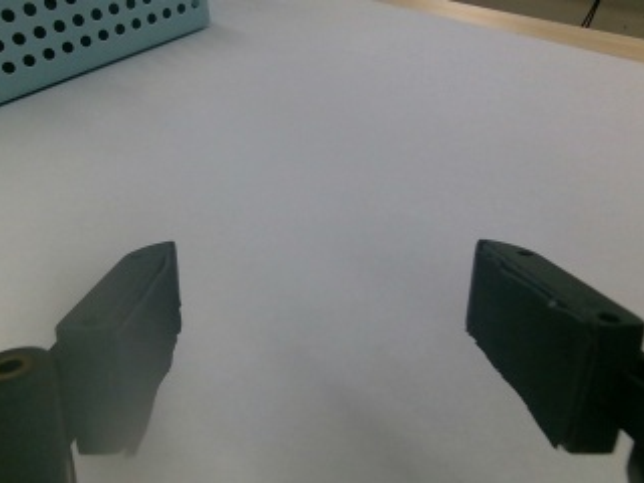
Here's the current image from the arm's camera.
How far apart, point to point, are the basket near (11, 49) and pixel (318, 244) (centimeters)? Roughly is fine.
27 cm
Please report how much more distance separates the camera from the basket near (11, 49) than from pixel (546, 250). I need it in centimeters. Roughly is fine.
9 cm
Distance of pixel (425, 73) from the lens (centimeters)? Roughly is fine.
32 cm
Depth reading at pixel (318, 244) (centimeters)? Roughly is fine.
20 cm
